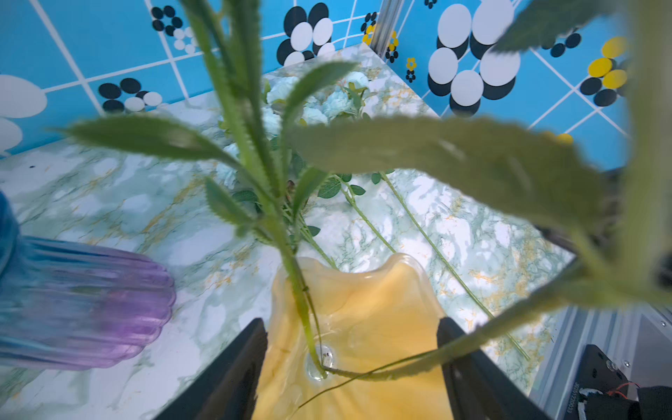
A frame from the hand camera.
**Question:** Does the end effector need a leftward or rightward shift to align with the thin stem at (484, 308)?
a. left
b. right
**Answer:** b. right

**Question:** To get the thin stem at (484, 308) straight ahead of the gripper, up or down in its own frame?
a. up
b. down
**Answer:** b. down

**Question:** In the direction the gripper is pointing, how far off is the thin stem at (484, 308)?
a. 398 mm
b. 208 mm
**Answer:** b. 208 mm

